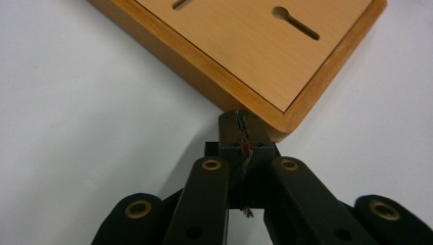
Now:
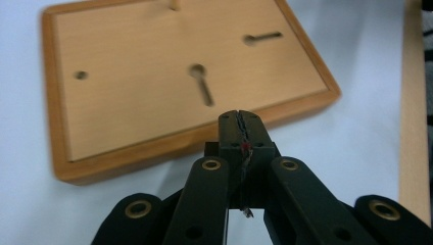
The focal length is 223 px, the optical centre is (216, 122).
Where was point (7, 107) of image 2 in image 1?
out of view
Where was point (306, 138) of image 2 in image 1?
[386, 17]
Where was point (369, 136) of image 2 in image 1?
out of view
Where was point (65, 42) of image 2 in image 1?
out of view
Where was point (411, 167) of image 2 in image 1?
out of view
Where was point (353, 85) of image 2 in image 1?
out of view
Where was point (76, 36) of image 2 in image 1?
out of view
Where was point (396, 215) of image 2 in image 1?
on the gripper
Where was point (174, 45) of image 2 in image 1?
out of view
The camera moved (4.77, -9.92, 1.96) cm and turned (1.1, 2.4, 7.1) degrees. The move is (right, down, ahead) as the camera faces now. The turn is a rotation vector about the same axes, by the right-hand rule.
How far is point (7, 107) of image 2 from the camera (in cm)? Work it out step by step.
In image 1: out of view, so can't triangulate
Depth ≈ 14.0 cm
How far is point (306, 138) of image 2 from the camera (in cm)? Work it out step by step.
In image 1: (386, 17)
Lens distortion: small
Corrected for the turn = (386, 17) rotated by (-1.1, -2.4, -7.1) degrees = (357, 6)
Shift in y = 6 − 138 = -132 px
Pixels from centre = 6 − 122 = -116 px
Depth = (focal length × move down − pixels from centre × move ahead) / shift = (223 × (-9.92) − (-116) × 1.96) / (-132) = (-2212.16 − (-227.36)) / (-132) = -1984.8 / (-132) = 15.0 cm
